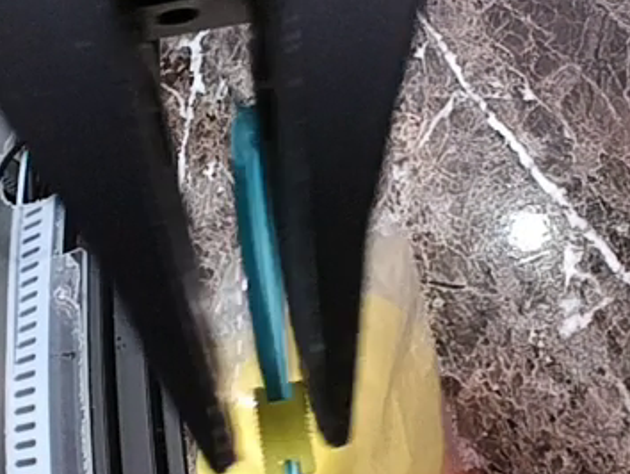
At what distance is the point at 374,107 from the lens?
0.213 ft

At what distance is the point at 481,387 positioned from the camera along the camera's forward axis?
0.254 metres

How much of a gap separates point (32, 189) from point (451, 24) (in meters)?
0.310

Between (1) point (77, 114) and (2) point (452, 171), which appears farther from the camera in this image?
(2) point (452, 171)

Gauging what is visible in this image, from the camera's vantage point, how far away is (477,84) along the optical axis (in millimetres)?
319

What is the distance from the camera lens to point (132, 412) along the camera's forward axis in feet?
1.006

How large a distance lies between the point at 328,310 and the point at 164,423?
25.8 cm

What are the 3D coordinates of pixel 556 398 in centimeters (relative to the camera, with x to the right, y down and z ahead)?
(10.2, 6.9, 24.0)

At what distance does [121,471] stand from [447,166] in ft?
0.759

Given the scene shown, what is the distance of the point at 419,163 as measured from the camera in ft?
1.023

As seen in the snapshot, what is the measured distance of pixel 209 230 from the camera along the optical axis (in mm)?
340

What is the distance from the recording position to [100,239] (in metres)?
0.064

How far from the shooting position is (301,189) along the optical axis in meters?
0.067

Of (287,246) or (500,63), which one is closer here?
(287,246)

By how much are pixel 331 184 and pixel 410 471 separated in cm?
7.3

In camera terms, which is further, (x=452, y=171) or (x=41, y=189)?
(x=41, y=189)

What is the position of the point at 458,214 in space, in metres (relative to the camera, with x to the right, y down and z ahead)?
(0.070, -0.010, 0.292)

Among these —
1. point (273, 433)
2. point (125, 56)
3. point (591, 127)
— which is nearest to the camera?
point (125, 56)

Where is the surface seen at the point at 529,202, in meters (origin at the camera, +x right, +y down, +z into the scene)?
(0.103, -0.016, 0.281)

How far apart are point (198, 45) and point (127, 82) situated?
1.250 ft

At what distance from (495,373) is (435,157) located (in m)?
0.116

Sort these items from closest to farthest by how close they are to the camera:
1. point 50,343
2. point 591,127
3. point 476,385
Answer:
1. point 476,385
2. point 591,127
3. point 50,343

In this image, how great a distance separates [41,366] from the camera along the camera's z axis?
340 mm
